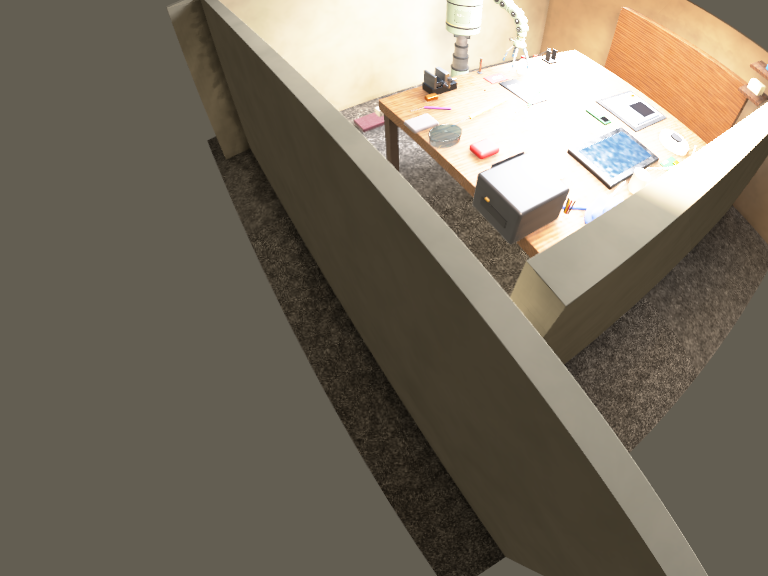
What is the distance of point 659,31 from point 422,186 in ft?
8.659

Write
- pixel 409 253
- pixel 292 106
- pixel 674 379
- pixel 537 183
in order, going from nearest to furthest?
pixel 409 253 < pixel 292 106 < pixel 537 183 < pixel 674 379

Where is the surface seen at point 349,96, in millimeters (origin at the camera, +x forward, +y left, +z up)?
(3490, 335, 1859)

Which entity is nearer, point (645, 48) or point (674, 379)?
point (674, 379)

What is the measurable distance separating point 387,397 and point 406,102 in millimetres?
1846

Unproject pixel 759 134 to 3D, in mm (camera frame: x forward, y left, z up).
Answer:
(1003, -1561, 638)

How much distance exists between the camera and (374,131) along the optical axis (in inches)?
132.47

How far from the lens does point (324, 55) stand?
3000 mm

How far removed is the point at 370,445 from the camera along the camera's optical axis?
6.601 feet

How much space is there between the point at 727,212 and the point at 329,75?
408.2 centimetres

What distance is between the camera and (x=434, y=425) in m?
1.591

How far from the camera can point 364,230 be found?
1.103 metres

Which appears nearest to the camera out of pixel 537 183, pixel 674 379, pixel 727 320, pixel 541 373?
pixel 541 373

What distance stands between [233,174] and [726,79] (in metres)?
4.327

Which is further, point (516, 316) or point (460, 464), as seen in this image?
point (460, 464)

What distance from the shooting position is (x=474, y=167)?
79.30 inches

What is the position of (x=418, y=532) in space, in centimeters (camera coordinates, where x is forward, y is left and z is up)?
(175.4, -17.9, -126.5)

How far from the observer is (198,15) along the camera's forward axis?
2.159 metres

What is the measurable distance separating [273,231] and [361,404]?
144.6 centimetres

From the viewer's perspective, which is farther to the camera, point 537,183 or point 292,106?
point 537,183

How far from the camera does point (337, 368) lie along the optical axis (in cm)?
225.1

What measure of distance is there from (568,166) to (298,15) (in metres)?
2.368

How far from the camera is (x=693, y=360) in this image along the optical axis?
209.7cm
